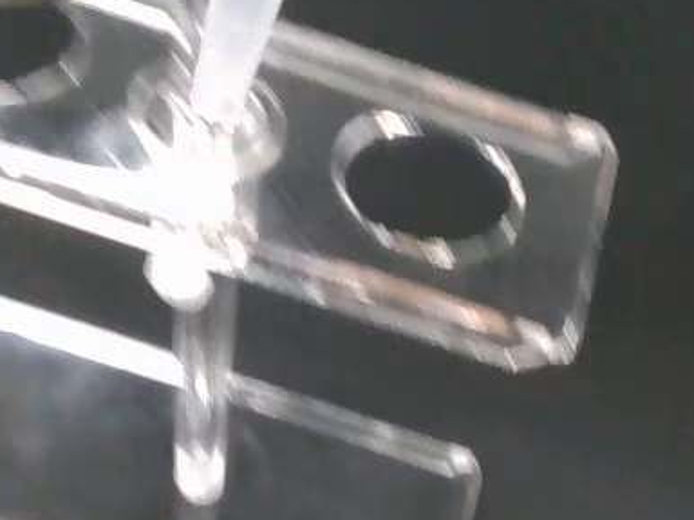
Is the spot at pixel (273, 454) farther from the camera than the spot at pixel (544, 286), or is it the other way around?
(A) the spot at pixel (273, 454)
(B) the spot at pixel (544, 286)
(A) the spot at pixel (273, 454)
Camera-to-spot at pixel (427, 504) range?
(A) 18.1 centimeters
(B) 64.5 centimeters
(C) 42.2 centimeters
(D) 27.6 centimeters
(C) 42.2 centimeters
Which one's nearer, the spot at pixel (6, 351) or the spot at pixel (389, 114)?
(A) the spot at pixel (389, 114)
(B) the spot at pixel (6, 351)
(A) the spot at pixel (389, 114)
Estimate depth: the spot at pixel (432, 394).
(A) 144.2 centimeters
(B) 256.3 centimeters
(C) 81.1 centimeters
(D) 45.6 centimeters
(D) 45.6 centimeters
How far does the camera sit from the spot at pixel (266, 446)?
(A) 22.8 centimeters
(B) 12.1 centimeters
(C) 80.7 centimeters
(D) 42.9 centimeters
(D) 42.9 centimeters
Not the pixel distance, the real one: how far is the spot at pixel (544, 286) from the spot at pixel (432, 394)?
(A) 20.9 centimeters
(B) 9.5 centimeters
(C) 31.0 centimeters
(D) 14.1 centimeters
(A) 20.9 centimeters
